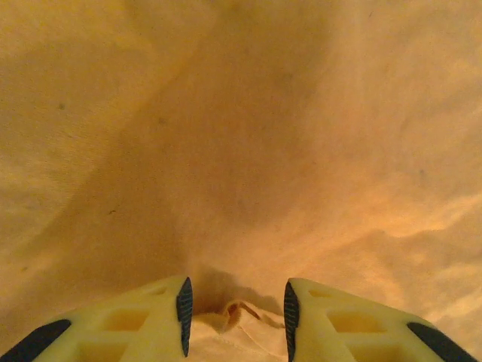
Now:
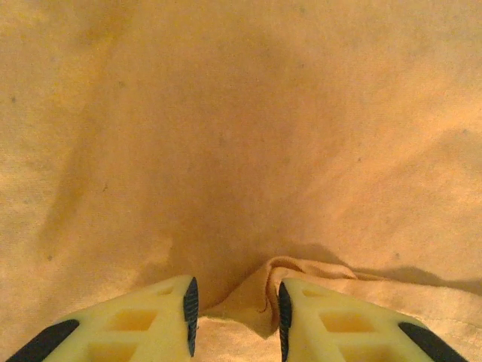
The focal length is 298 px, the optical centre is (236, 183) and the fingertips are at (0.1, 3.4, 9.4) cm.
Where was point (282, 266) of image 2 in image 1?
[244, 308]
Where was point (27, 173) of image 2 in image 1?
[45, 180]
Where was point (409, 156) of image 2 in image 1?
[349, 242]
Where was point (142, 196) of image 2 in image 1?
[144, 226]
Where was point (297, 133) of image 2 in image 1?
[290, 210]
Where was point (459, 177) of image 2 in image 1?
[371, 263]
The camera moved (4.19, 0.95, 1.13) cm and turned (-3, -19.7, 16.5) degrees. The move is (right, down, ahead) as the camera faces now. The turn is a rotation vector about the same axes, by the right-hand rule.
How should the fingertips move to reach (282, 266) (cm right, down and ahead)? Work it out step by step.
In image 1: (244, 308)
Lens distortion: small
Without the rotation = (244, 308) rotated by (3, 19.7, -16.5) degrees = (386, 277)
Parallax in x = 386 - 282 = 104 px
Pixels from centre = 386 - 236 = 150 px
Depth = (focal length * move right - pixels from centre * move ahead) / parallax = (298 * 4.19 - 150 * 1.13) / 104 = (1248.62 - 169.5) / 104 = 1079.12 / 104 = 10.4 cm
Right of the camera = (x - centre x) * depth / focal length = (282 - 236) * 10.4 / 298 = 1.6 cm
Down from the camera = (y - centre y) * depth / focal length = (266 - 183) * 10.4 / 298 = 2.9 cm
Offset = (right, down, depth) - fingertips = (1.6, 2.9, 10.4) - (0.1, 3.4, 9.4) = (1.5, -0.5, 1.0) cm
If I closed now, would that point be between the fingertips? maybe
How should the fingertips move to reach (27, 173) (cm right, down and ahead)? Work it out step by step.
In image 1: (45, 180)
Lens distortion: small
Without the rotation = (45, 180) rotated by (3, 19.7, -16.5) degrees = (170, 199)
Parallax in x = 170 - 27 = 143 px
Pixels from centre = 170 - 236 = -66 px
Depth = (focal length * move right - pixels from centre * move ahead) / parallax = (298 * 4.19 - (-66) * 1.13) / 143 = (1248.62 - (-74.58)) / 143 = 1323.2 / 143 = 9.3 cm
Right of the camera = (x - centre x) * depth / focal length = (27 - 236) * 9.3 / 298 = -6.5 cm
Down from the camera = (y - centre y) * depth / focal length = (173 - 183) * 9.3 / 298 = -0.3 cm
Offset = (right, down, depth) - fingertips = (-6.5, -0.3, 9.3) - (0.1, 3.4, 9.4) = (-6.6, -3.7, -0.1) cm
If I closed now, would that point be between the fingertips? no
